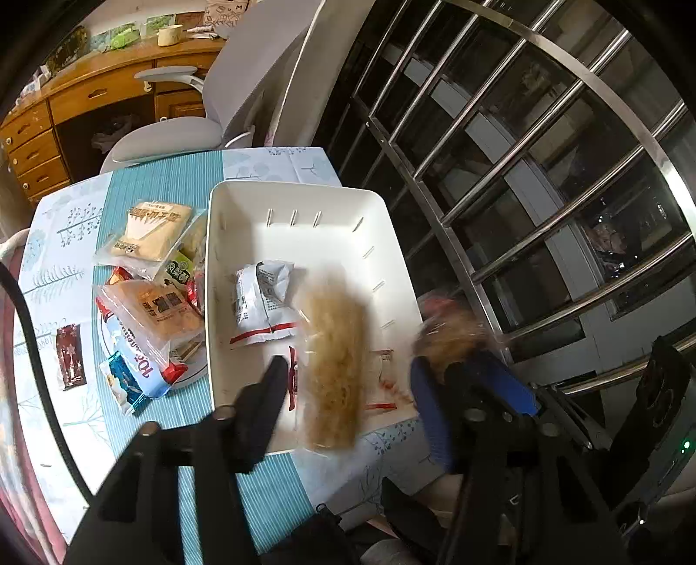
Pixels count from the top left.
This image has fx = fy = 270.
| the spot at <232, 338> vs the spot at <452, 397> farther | The spot at <232, 338> |
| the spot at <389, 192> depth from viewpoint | 58 cm |
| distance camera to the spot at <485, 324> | 41 cm |
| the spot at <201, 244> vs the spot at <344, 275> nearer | The spot at <201, 244> |
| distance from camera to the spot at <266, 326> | 30 cm |
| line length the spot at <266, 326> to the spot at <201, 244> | 15 cm |
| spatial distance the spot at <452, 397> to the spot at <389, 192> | 57 cm |
